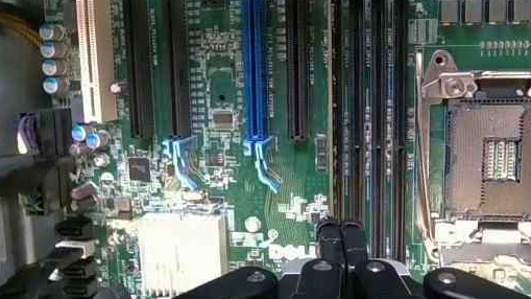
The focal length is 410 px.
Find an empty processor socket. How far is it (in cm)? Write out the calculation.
Location: (500, 160)
Edges: (501, 217), (504, 99)
Size in pixels = sqrt((504 - 501)**2 + (217 - 99)**2) = 118 px
Real size ~ 5.6 cm
Distance from the camera = focal length * real size / size in pixels = 410 * 5.6 / 118 = 19.5 cm
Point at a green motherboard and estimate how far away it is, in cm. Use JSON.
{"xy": [286, 250], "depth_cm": 21.3}
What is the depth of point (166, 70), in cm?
20.5
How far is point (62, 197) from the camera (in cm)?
21.3
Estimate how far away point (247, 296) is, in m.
0.095
